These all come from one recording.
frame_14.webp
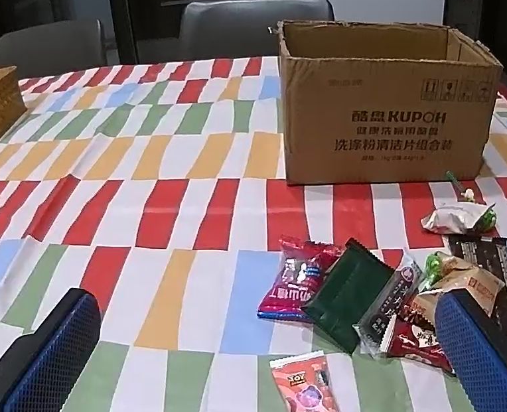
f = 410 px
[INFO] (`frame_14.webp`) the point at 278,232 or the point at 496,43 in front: The point at 278,232.
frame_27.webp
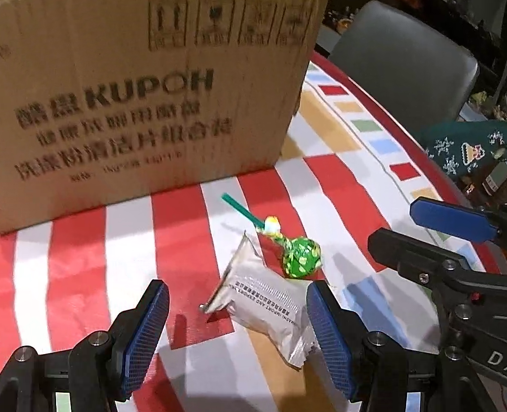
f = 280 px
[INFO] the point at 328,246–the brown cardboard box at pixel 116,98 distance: 16.2cm.
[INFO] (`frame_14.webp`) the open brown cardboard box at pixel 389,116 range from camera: 39.3cm.
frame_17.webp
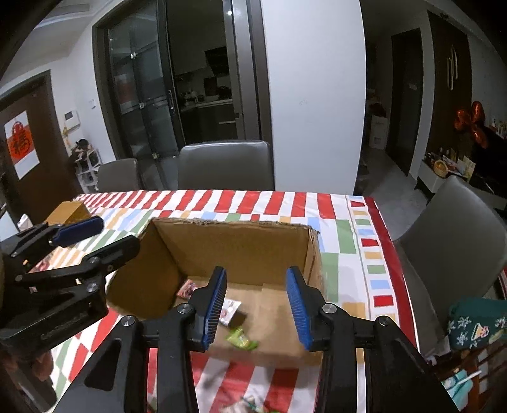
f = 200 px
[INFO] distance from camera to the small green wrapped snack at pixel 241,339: 24.9cm.
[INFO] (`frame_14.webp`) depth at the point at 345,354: 28.9cm.
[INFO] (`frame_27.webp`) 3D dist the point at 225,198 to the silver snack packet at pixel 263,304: 8.7cm.
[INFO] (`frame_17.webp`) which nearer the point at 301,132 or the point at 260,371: The point at 260,371.
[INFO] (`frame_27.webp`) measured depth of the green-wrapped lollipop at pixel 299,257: 15.5cm.
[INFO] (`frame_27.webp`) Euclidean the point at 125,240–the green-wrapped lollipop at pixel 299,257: 11.0cm.
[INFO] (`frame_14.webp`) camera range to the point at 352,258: 33.3cm.
